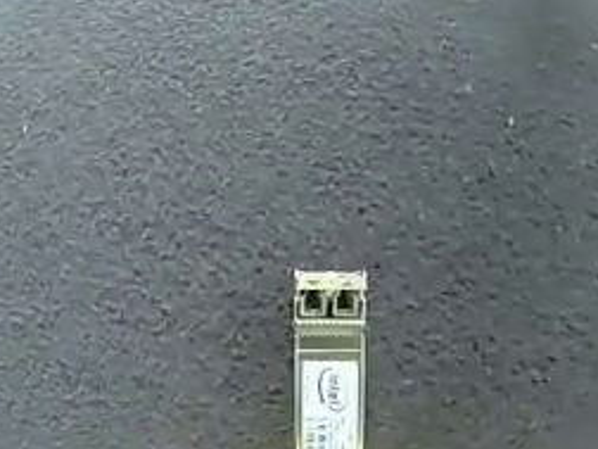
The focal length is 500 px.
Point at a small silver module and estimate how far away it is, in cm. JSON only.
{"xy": [328, 298], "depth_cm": 10.0}
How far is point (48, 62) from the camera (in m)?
0.107
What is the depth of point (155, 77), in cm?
10.6
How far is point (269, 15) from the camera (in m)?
0.108
